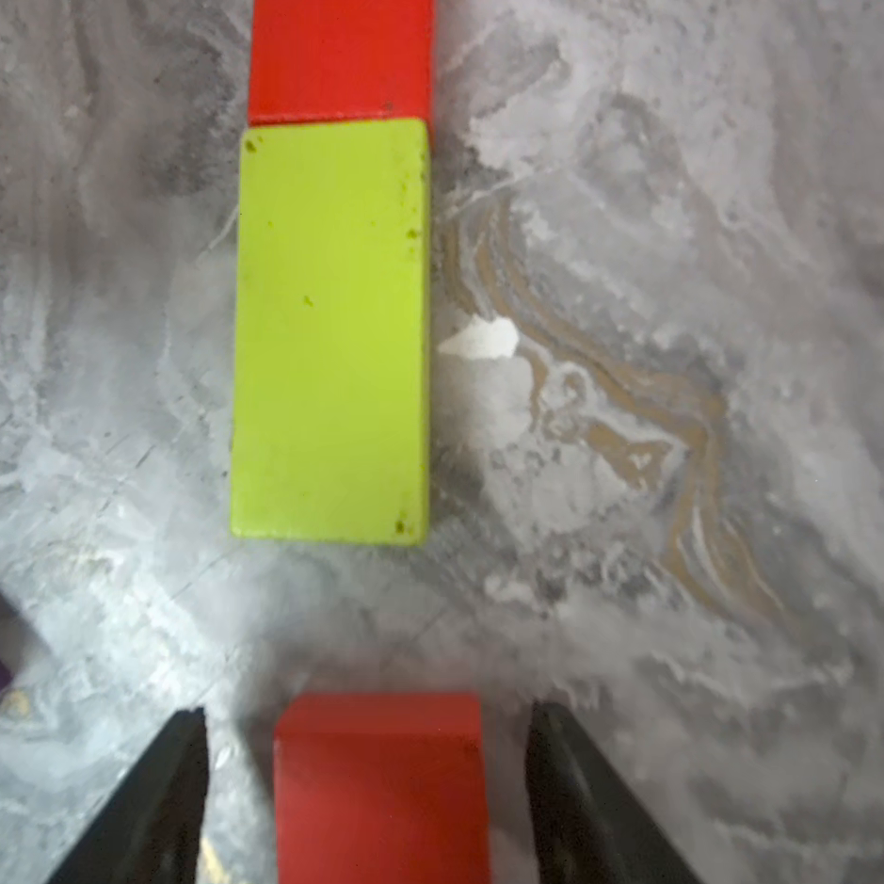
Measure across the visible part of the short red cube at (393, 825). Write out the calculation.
Real size ≈ 3.0 cm
Endpoints: (276, 825), (488, 825)
Size in pixels = 488 - 276 = 212 px
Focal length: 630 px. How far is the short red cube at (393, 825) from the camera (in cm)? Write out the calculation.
Depth = focal length * real size / size in pixels = 630 * 3.0 / 212 = 8.9 cm
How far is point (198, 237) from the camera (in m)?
0.117
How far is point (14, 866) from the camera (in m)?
0.111
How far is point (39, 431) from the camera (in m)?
0.118
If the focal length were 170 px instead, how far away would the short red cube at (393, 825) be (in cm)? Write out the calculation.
Depth = focal length * real size / size in pixels = 170 * 3.0 / 212 = 2.4 cm
